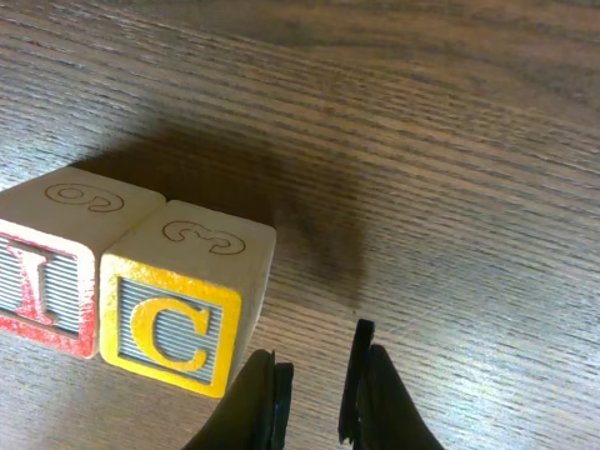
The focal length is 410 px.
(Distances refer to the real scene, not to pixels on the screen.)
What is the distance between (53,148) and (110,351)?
55mm

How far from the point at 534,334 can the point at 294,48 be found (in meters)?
0.09

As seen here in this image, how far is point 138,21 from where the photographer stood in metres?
0.09

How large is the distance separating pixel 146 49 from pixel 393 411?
0.289ft

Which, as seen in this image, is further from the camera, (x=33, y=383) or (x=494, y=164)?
(x=33, y=383)

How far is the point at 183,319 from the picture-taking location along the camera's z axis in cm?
8.0

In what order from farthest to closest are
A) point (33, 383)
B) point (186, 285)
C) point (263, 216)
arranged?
point (33, 383), point (263, 216), point (186, 285)

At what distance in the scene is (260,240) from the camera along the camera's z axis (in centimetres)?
9.5

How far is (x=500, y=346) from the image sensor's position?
0.11 meters

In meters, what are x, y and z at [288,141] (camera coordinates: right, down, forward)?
(-0.003, -0.019, 0.093)

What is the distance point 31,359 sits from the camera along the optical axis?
141mm

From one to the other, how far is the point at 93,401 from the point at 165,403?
3.0 cm

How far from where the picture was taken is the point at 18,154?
10.6cm

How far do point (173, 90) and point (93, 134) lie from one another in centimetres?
2.6

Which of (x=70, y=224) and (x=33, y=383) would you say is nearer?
(x=70, y=224)

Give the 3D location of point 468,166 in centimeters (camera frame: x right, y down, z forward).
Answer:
(3.6, -1.3, 8.8)

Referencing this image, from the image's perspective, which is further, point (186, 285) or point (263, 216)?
point (263, 216)

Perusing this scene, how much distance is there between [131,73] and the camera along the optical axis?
0.09m

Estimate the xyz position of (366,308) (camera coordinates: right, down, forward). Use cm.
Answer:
(1.8, 2.2, 10.8)

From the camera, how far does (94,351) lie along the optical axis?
0.290ft

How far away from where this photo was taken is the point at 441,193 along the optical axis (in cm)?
9.2

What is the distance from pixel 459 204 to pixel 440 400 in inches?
2.37

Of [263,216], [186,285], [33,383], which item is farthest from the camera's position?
[33,383]
